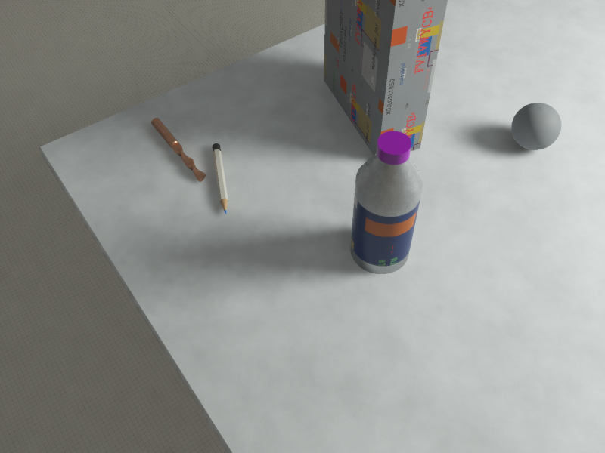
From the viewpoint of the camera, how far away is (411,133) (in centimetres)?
74.8

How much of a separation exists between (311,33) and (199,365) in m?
0.542

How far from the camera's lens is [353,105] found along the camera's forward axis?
78.3 cm

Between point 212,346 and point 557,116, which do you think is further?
point 557,116

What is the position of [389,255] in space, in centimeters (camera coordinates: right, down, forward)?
(8.9, 3.0, 63.8)

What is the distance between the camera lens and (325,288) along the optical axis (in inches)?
25.76

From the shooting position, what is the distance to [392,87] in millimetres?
678

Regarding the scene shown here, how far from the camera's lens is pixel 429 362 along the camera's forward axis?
0.602 metres

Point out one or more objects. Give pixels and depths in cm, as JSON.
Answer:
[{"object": "ball", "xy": [536, 126], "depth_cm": 73.2}, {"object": "pencil", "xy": [220, 176], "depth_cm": 74.2}, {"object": "bottle", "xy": [386, 206], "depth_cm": 57.7}]

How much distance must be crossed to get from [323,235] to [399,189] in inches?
5.85

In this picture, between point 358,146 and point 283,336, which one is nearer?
point 283,336

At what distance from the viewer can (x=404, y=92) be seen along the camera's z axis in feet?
2.267

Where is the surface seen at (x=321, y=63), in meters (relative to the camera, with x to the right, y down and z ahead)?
(0.027, -0.229, 0.884)

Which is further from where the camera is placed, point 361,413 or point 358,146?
point 358,146

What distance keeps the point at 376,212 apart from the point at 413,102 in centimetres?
18.4

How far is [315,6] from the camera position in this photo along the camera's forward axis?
6.726 ft

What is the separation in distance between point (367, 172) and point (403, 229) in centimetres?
7.2

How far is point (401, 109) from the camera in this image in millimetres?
711
